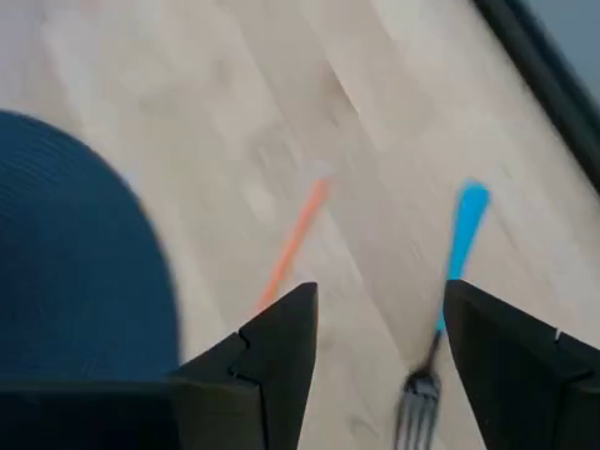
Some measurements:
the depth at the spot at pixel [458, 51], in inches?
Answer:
10.7 in
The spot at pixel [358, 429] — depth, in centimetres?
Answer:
23.5 cm
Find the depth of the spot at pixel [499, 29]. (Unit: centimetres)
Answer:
26.2 cm
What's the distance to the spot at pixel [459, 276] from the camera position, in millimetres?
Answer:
241 mm
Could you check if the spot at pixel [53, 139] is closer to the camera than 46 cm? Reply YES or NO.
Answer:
YES
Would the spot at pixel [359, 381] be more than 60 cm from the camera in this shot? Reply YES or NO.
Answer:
NO
